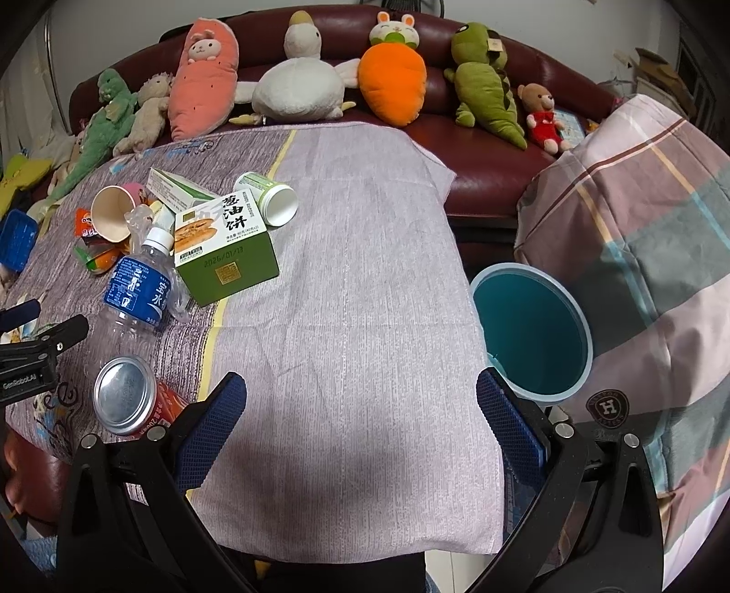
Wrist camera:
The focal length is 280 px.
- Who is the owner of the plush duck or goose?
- The photo cannot show that.
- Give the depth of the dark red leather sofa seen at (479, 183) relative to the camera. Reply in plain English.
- Estimated at 61.0 centimeters.
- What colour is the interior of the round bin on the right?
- Teal.
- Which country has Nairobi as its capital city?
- Kenya.
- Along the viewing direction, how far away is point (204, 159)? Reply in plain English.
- Maybe 45.7 centimeters.
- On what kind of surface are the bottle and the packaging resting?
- They are resting on a surface covered with patterned cloth.
